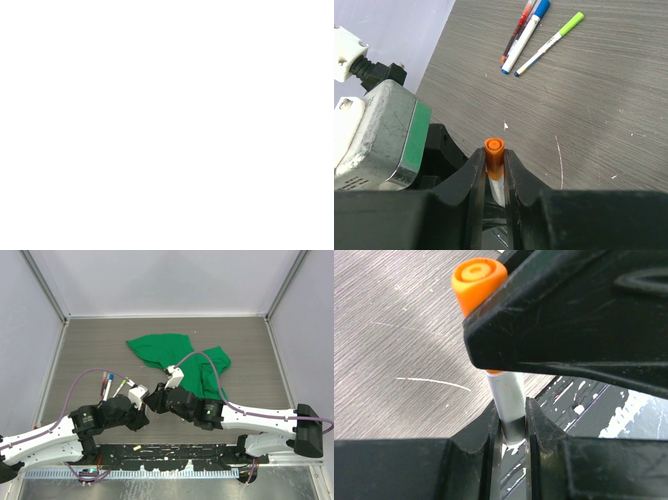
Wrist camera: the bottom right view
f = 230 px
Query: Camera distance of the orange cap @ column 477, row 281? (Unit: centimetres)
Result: 5.0 cm
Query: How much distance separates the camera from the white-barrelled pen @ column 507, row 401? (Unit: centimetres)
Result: 9.8 cm
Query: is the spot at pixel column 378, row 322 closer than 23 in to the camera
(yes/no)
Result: yes
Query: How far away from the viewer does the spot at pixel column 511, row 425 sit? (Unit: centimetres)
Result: 10.9 cm
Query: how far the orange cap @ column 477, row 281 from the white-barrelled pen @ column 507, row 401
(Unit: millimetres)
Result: 59 mm
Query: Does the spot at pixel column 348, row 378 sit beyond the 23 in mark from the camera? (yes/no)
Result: no
